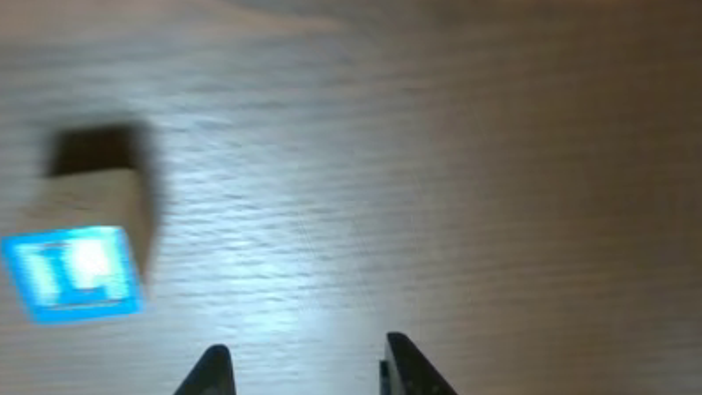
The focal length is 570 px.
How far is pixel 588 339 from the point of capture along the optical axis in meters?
0.23

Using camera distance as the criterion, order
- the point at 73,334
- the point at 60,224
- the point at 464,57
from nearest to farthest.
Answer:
the point at 60,224 < the point at 464,57 < the point at 73,334

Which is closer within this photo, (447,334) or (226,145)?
(226,145)

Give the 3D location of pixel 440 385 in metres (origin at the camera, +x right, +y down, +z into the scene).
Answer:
(0.011, 0.025, 0.077)

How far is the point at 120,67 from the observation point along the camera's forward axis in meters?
0.15

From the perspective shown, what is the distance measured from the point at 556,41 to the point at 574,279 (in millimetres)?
89

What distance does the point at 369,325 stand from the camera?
209 mm

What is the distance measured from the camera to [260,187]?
173 mm

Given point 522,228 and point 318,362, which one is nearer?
point 522,228

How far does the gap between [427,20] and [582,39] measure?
0.04m

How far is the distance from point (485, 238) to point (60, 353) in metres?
0.15

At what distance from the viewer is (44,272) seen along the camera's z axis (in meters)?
0.14

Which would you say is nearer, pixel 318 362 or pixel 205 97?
pixel 205 97

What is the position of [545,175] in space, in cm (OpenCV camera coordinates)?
(6.0, -0.7, 18.6)

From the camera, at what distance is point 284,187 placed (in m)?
0.17

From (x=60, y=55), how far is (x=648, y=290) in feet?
0.69

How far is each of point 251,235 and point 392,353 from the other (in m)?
0.10

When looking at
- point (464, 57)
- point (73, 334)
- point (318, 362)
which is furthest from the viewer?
point (318, 362)

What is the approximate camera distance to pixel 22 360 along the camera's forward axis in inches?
7.75

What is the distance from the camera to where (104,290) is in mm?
148

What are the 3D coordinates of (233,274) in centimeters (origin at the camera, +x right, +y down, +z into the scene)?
(-3.9, 2.6, 18.9)

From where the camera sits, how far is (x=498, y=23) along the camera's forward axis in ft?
0.52

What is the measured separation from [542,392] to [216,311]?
0.447 feet
